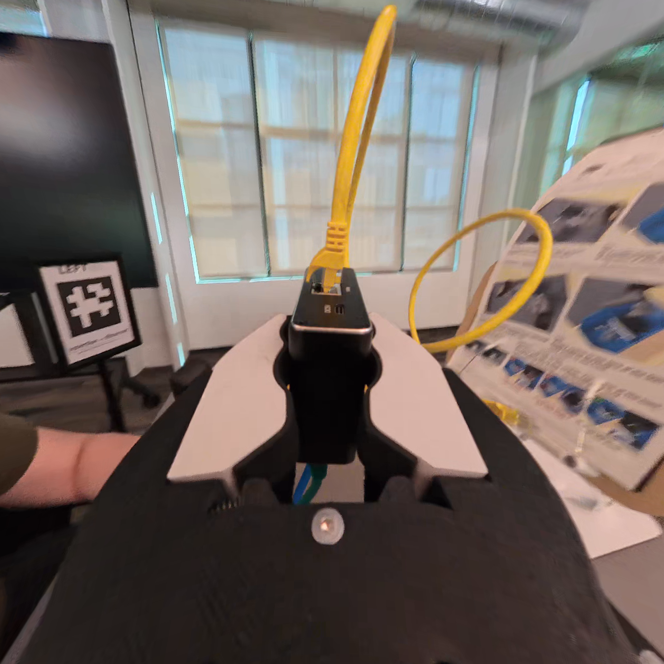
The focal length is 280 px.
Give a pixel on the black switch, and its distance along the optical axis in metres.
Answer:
(328,362), 0.094 metres

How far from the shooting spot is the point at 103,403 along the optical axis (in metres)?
2.03

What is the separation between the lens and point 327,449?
0.11m

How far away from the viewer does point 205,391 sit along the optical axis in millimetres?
84

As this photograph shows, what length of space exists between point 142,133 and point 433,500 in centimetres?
316.6

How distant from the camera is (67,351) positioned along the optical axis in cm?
75.9

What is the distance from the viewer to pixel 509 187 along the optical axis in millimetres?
2882

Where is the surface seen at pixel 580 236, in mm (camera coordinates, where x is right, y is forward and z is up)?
(327, 367, 126)

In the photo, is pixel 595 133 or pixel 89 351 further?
pixel 595 133

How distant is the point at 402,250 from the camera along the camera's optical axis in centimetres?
327.6

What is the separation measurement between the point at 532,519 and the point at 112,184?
5.500 feet

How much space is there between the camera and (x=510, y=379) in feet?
1.31

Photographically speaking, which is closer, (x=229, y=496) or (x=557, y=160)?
(x=229, y=496)

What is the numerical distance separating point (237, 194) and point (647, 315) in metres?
3.04

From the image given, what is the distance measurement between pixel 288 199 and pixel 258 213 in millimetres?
341

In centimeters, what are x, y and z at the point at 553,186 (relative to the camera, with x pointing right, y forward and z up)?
(35.6, 44.7, 23.4)

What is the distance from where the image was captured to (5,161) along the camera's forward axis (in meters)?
1.10

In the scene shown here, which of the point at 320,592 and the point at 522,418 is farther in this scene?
the point at 522,418

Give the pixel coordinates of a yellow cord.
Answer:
(354,150)
